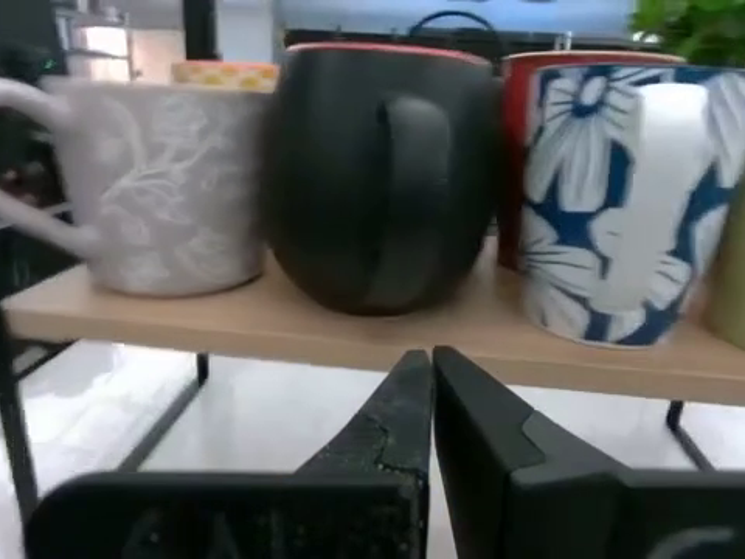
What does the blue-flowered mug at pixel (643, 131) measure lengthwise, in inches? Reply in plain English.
Around 4.0 inches, longest side.

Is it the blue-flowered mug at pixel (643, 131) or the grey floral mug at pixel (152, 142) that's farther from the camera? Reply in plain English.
The grey floral mug, it's more distant.

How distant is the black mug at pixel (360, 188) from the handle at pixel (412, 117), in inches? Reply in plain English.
approx 1.3 inches

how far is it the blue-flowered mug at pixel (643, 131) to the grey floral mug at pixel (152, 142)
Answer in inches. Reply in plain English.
Looks like 6.6 inches.

